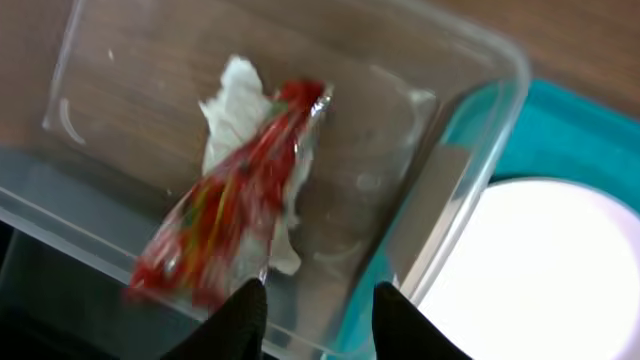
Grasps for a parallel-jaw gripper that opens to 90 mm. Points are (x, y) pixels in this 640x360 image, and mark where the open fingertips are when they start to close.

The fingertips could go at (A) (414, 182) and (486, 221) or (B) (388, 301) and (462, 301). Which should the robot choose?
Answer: A

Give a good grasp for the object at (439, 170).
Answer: [[401, 211], [513, 213]]

